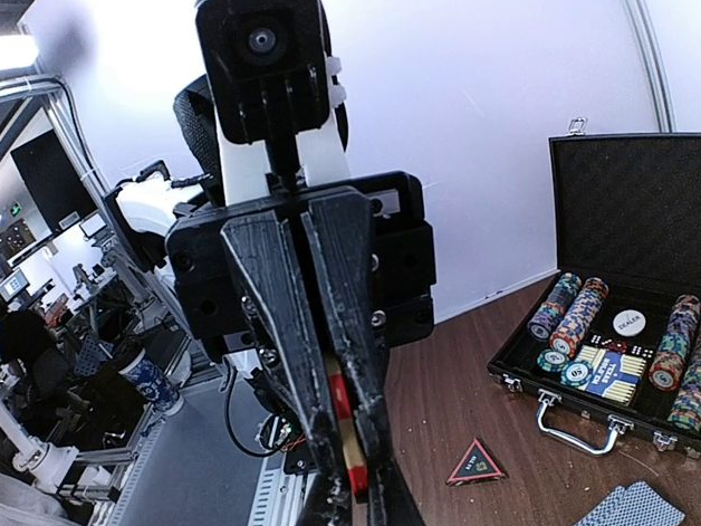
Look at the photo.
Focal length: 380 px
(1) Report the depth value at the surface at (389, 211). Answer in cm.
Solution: 14.8 cm.
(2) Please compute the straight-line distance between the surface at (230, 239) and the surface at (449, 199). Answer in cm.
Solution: 54.6 cm.
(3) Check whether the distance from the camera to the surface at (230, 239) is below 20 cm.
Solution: Yes.
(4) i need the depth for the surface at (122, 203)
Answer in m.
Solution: 0.374 m.
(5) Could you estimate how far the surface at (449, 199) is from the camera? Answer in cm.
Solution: 60.9 cm.
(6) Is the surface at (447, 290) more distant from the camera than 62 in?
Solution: No.
